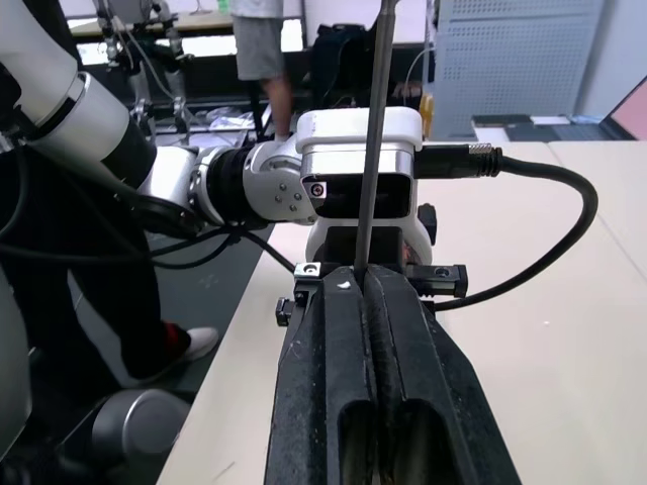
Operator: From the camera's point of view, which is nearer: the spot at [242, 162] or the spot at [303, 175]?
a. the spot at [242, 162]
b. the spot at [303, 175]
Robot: b. the spot at [303, 175]
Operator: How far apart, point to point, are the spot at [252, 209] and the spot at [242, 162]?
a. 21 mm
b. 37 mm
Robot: b. 37 mm
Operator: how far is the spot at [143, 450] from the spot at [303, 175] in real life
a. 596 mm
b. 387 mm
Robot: b. 387 mm
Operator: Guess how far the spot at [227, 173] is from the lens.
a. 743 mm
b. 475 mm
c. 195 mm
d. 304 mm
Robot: d. 304 mm
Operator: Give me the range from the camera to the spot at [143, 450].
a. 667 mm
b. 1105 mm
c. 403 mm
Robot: c. 403 mm
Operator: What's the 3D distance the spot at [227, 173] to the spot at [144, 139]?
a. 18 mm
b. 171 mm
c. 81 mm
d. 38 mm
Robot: c. 81 mm
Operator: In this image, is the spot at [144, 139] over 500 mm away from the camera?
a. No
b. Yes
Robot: a. No
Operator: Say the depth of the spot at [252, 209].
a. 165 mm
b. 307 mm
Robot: b. 307 mm
